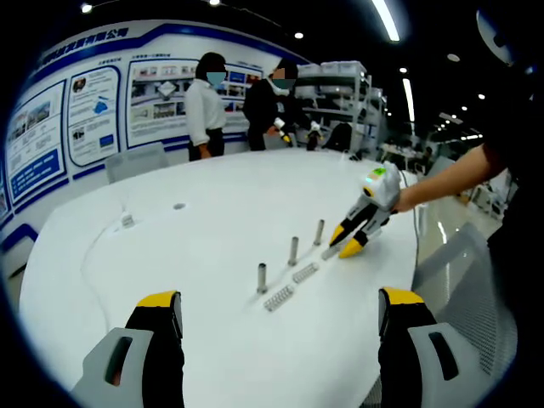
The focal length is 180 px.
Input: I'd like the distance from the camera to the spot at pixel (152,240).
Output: 33.6 centimetres.
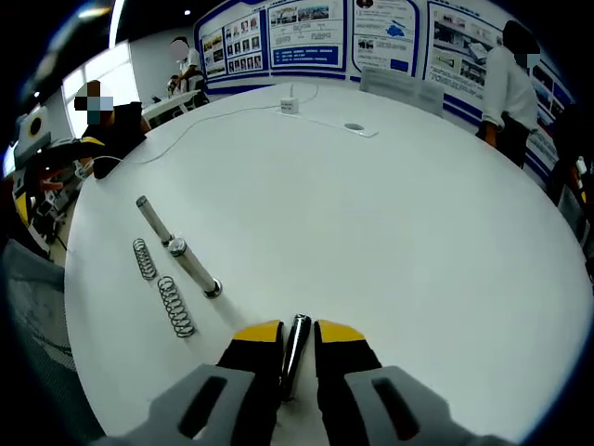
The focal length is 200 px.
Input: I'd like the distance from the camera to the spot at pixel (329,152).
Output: 27.2 centimetres.
